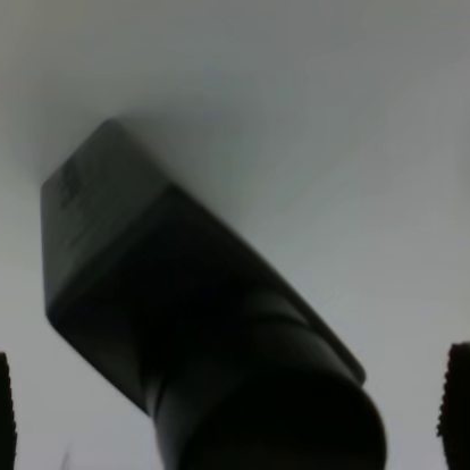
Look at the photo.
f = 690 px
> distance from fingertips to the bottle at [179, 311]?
1.4 centimeters.
